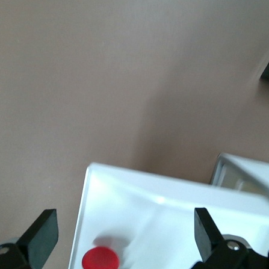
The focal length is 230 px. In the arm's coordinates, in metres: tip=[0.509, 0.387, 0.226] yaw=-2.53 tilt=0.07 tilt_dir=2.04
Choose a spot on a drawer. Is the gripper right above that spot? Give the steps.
Drawer: at (152, 218)
Where the gripper would land: (129, 179)
Gap right in the image ≈ 0.023 m
Gap up in the image ≈ -0.052 m
Image right, in the arm's axes = (cos(yaw), sin(yaw)) = (cos(-2.53), sin(-2.53)) = (-0.819, -0.574)
Image up, in the arm's axes = (-sin(yaw), cos(yaw)) = (0.574, -0.819)
Move = gap right * image right + gap up * image up = 0.023 * (-0.819, -0.574) + (-0.052) * (0.574, -0.819) = (-0.049, 0.029) m
New position = tip + move = (0.509, 0.387) + (-0.049, 0.029) = (0.460, 0.416) m
Length of the move = sqrt((-0.049)^2 + 0.029^2) = 0.057 m
Lined up (within 0.02 m)? 0.057 >= 0.02, so no
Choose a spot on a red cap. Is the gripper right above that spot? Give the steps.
Red cap: at (99, 260)
Where the gripper would land: (129, 179)
Gap right in the image ≈ -0.032 m
Gap up in the image ≈ -0.090 m
Image right, in the arm's axes = (cos(yaw), sin(yaw)) = (cos(-2.53), sin(-2.53)) = (-0.819, -0.574)
Image up, in the arm's axes = (-sin(yaw), cos(yaw)) = (0.574, -0.819)
Move = gap right * image right + gap up * image up = -0.032 * (-0.819, -0.574) + (-0.090) * (0.574, -0.819) = (-0.025, 0.092) m
New position = tip + move = (0.509, 0.387) + (-0.025, 0.092) = (0.484, 0.479) m
Length of the move = sqrt((-0.025)^2 + 0.092^2) = 0.095 m
Lined up (within 0.02 m)? 0.095 >= 0.02, so no
